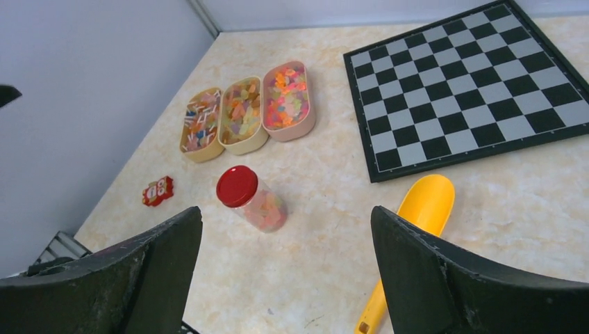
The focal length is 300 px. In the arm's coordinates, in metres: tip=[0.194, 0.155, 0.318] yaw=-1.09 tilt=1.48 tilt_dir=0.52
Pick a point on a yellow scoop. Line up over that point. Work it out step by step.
Yellow scoop: pixel (428, 202)
Going straight down, the gripper lands at: (381, 312)
Error right in the image: about 0.085 m
Error up in the image: about 0.118 m
Image right, in the arm's axes = (cos(yaw), sin(yaw)) = (cos(-1.09), sin(-1.09)) = (0.462, -0.887)
Image up, in the arm's axes = (-sin(yaw), cos(yaw)) = (0.887, 0.462)
Move = error right * image right + error up * image up = 0.085 * (0.462, -0.887) + 0.118 * (0.887, 0.462) = (0.144, -0.021) m
New position = tip + move = (0.194, 0.155) + (0.144, -0.021) = (0.338, 0.134) m
Length of the move = sqrt(0.144^2 + (-0.021)^2) = 0.146 m
Already lined up (within 0.02 m)? 0.146 >= 0.02, so no
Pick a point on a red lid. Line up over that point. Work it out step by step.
Red lid: pixel (238, 180)
Going straight down, the gripper lands at: (381, 312)
Error right in the image: about -0.159 m
Error up in the image: about 0.164 m
Image right, in the arm's axes = (cos(yaw), sin(yaw)) = (cos(-1.09), sin(-1.09)) = (0.462, -0.887)
Image up, in the arm's axes = (-sin(yaw), cos(yaw)) = (0.887, 0.462)
Move = error right * image right + error up * image up = -0.159 * (0.462, -0.887) + 0.164 * (0.887, 0.462) = (0.072, 0.217) m
New position = tip + move = (0.194, 0.155) + (0.072, 0.217) = (0.266, 0.372) m
Length of the move = sqrt(0.072^2 + 0.217^2) = 0.229 m
Already lined up (within 0.02 m)? 0.229 >= 0.02, so no
